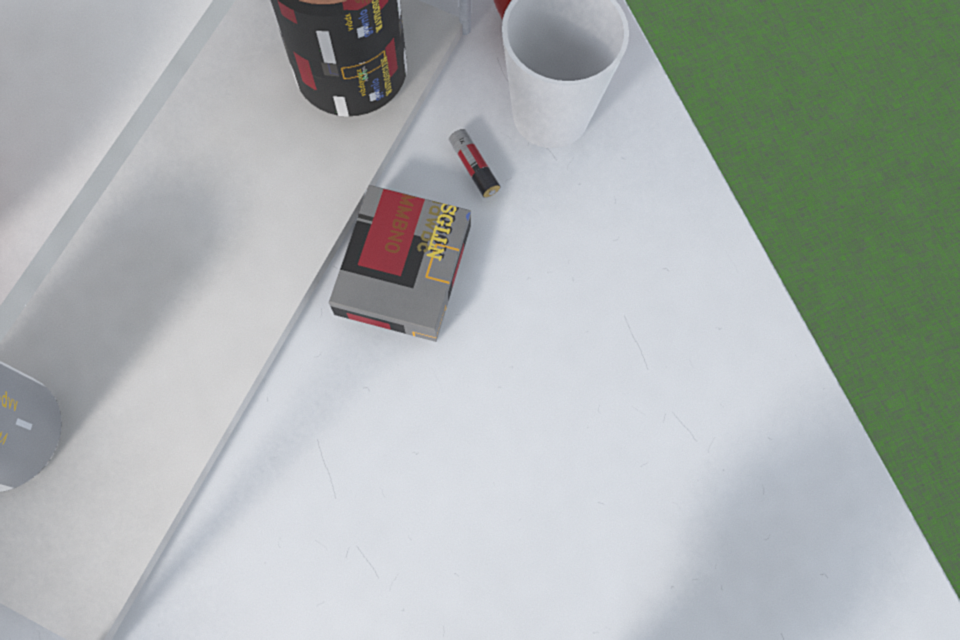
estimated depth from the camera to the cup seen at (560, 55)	609mm
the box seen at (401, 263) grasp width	72mm
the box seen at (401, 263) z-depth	564mm
